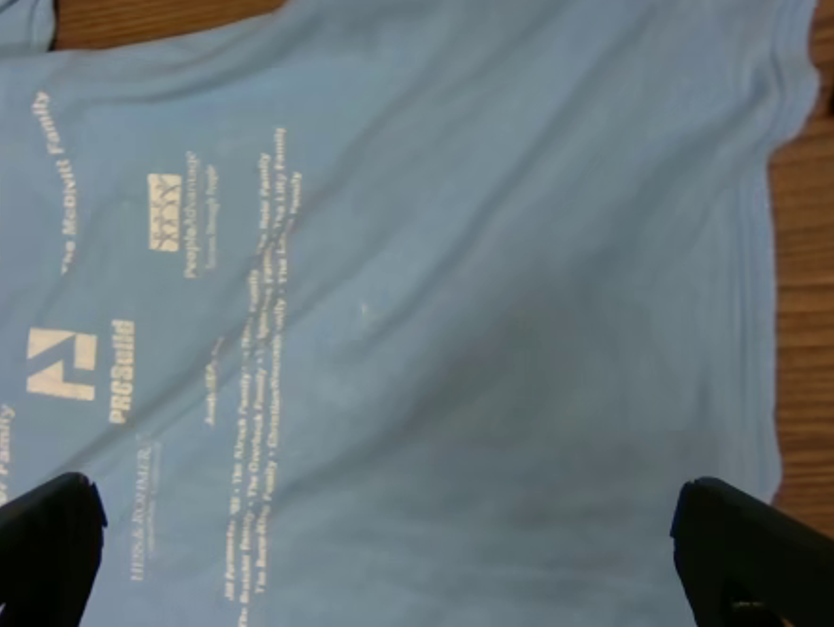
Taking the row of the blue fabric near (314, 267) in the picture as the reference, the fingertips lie below it.
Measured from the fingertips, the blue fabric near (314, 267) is 22.2 centimeters away.
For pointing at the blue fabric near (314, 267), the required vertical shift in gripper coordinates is down.
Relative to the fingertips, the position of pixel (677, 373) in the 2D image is higher.
